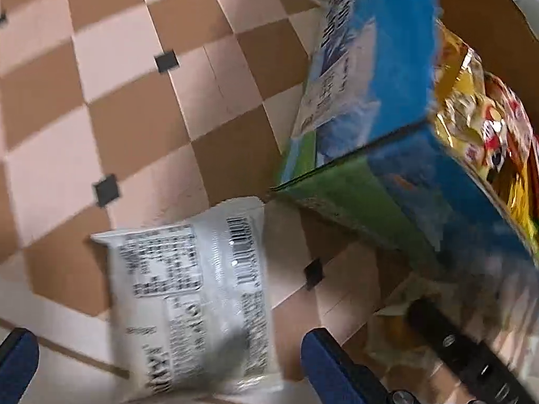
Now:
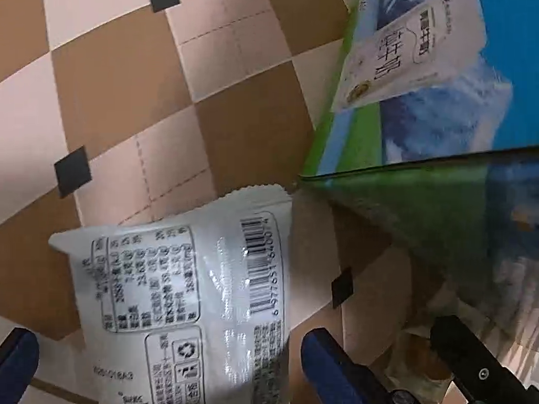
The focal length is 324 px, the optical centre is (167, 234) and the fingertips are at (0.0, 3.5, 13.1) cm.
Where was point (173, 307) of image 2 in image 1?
[182, 278]
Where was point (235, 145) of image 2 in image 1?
[223, 169]
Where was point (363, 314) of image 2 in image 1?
[336, 296]
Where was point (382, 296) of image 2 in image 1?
[351, 281]
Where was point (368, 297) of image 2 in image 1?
[337, 282]
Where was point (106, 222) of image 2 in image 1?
[132, 226]
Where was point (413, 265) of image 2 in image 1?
[377, 257]
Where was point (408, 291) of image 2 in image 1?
[375, 279]
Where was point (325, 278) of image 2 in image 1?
[298, 265]
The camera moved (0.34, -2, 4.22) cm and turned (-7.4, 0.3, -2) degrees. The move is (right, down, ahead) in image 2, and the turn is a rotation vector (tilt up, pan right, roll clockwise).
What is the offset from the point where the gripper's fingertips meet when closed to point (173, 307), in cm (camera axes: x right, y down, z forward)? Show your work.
Same point in image 1: (182, 278)
Lens distortion: small
Without the rotation = (182, 278) rotated by (7.4, -0.3, 2) degrees = (179, 236)
Disparity in y = 236 − 307 = -71 px
Pixels from centre = 236 − 234 = 2 px
Depth = (focal length × move down − pixels from centre × move ahead) / disparity = (324 × (-2) − 2 × 4.22) / (-71) = (-648 − 8.44) / (-71) = -656.44 / (-71) = 9.2 cm
Right of the camera = (x − centre x) × depth / focal length = (173 − 167) × 9.2 / 324 = 0.2 cm
Down from the camera = (y − centre y) × depth / focal length = (307 − 234) × 9.2 / 324 = 2.1 cm
Offset = (right, down, depth) − fingertips = (0.2, 2.1, 9.2) − (0.0, 3.5, 13.1) = (0.2, -1.4, -3.9) cm
Between the fingers? no
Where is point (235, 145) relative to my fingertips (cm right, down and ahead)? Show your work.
Same point in image 1: (223, 169)
Lens distortion: too large to triangulate
Depth by eye ≈ 11.6 cm
Right of the camera = (x − centre x) × depth / focal length = (235 − 167) × 11.6 / 324 = 2.4 cm
Down from the camera = (y − centre y) × depth / focal length = (145 − 234) × 11.6 / 324 = -3.2 cm
Offset = (right, down, depth) − fingertips = (2.4, -3.2, 11.6) − (0.0, 3.5, 13.1) = (2.4, -6.7, -1.5) cm
Between the fingers? no
